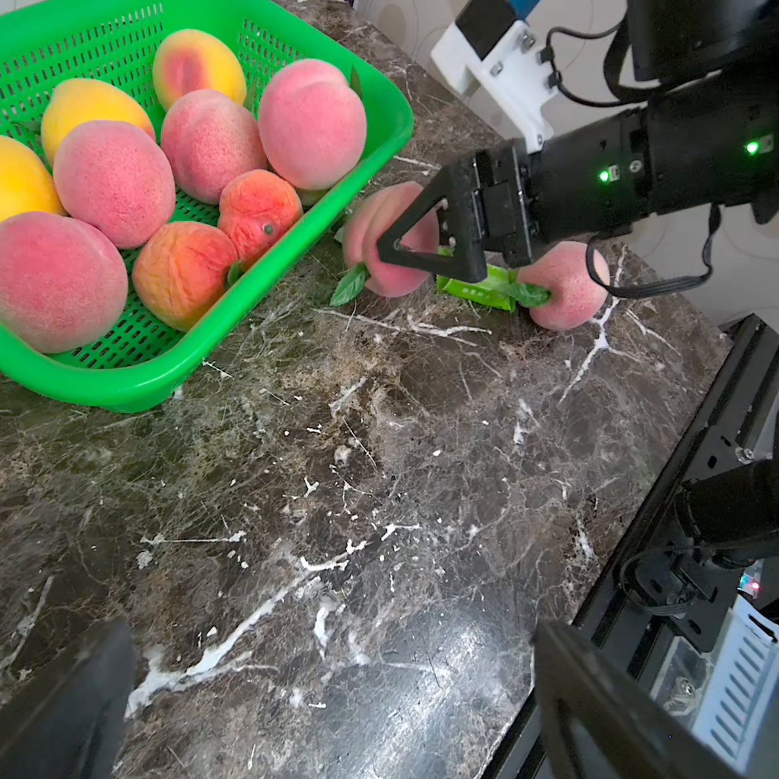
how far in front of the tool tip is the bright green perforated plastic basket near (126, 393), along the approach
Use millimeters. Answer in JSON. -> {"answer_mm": 126}
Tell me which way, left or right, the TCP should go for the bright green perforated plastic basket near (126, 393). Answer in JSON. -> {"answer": "left"}
